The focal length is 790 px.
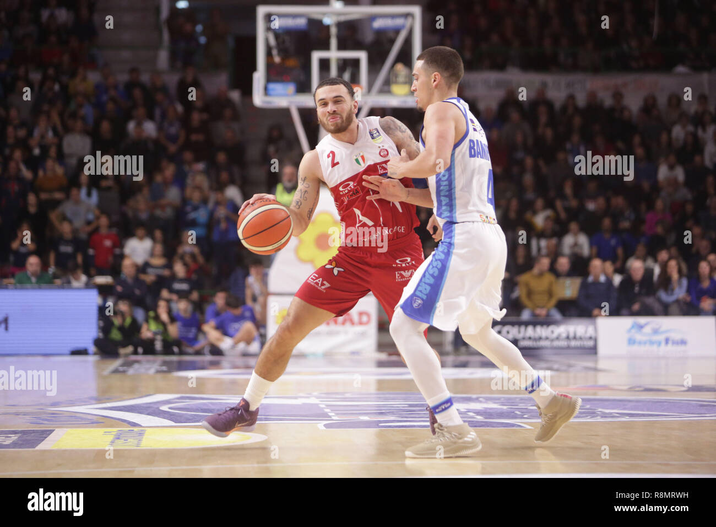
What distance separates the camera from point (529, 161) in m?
15.3

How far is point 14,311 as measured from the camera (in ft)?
37.5

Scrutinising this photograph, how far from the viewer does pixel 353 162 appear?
510 cm

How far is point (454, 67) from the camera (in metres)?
4.51

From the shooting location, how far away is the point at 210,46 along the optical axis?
671 inches

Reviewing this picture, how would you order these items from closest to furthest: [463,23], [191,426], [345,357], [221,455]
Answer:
[221,455], [191,426], [345,357], [463,23]

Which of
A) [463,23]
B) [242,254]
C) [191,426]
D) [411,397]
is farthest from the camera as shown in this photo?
[463,23]

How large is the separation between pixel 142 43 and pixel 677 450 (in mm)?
16315

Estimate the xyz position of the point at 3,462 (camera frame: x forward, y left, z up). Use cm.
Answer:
(398, 180, -101)

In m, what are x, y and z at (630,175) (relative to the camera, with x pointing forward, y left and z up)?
(15.64, -5.43, 1.75)

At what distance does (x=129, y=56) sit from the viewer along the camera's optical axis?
17031mm

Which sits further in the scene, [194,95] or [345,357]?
[194,95]

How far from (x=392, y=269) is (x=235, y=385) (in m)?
3.53

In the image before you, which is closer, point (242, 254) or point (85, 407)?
point (85, 407)

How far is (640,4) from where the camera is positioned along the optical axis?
1800cm

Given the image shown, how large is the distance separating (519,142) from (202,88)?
21.7ft

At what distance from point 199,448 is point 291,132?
1264 centimetres

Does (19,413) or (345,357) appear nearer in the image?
(19,413)

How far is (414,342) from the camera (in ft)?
14.4

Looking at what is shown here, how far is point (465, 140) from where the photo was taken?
444cm

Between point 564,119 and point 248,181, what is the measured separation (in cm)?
673

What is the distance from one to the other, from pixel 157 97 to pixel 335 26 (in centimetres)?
536

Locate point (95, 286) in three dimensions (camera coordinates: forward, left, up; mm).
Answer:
(11828, 3954, -344)
